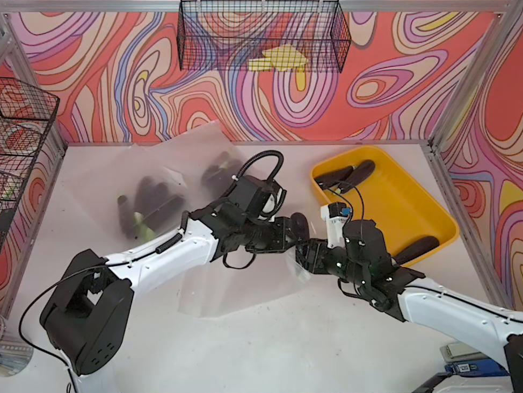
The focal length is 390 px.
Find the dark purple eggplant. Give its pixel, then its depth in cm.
(125, 220), 101.9 cm
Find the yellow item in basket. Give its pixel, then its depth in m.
(281, 58), 0.927 m
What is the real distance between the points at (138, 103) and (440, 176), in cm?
92.8
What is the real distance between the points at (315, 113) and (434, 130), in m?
0.39
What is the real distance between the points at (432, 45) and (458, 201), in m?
0.45
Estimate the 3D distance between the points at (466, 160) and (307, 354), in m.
0.72
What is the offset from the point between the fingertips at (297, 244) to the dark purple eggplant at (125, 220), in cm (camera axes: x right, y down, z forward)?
-41.4, -3.4, 18.1
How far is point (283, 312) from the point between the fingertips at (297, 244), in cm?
17.4
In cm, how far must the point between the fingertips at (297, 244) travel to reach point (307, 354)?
23.6
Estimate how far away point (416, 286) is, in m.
0.61
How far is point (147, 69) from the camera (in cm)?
106.9
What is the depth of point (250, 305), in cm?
90.0
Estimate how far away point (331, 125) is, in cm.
121.1
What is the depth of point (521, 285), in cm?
90.8
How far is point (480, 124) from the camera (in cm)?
105.2
